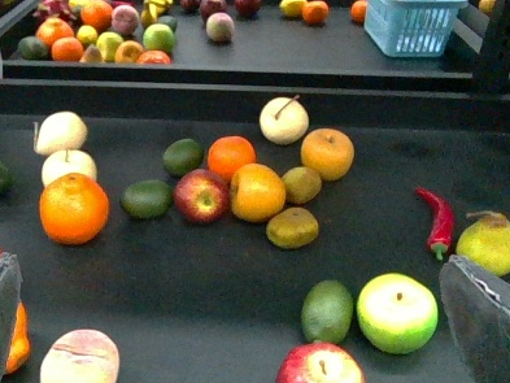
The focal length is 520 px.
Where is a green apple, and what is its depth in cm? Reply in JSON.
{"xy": [397, 310], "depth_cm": 56.2}
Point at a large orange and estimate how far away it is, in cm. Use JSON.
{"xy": [74, 209], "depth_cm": 69.4}
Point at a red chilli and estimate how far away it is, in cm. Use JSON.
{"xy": [440, 220], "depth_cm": 75.8}
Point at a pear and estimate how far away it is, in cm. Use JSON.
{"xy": [489, 244], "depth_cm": 66.6}
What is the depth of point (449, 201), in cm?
82.4
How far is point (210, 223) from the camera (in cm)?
76.9
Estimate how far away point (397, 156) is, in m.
0.943
